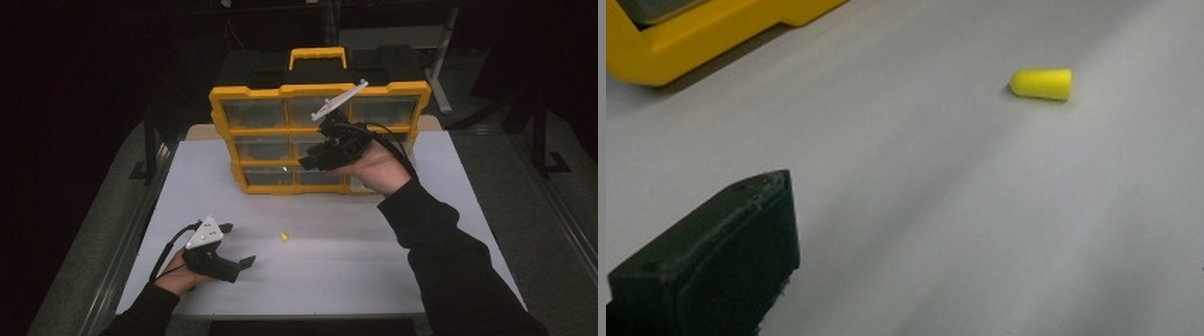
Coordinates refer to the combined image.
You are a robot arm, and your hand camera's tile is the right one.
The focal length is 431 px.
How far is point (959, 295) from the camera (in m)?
0.14
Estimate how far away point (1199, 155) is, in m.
0.17
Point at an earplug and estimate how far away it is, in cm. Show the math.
Pixel: (1042, 86)
Endpoints: (1009, 85), (1072, 85)
Size in pixels = 1072 - 1009 = 63 px
Physical size ≈ 2.6 cm
Distance from the camera = focal length * physical size / size in pixels = 431 * 2.6 / 63 = 17.8 cm
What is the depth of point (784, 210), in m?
0.08
